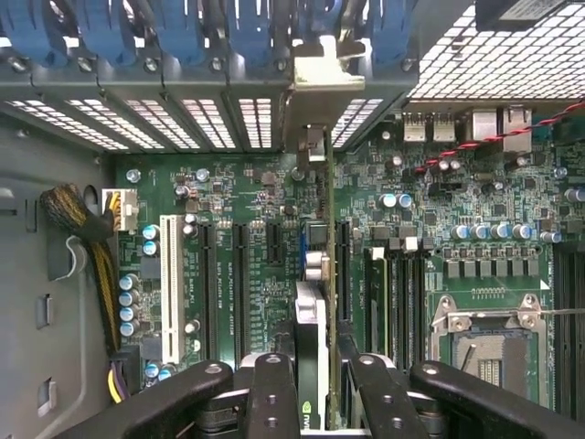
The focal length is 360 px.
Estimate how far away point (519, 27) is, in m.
0.099
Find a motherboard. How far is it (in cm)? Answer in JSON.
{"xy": [445, 258], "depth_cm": 22.8}
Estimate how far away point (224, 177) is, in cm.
22.1
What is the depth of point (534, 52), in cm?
14.2
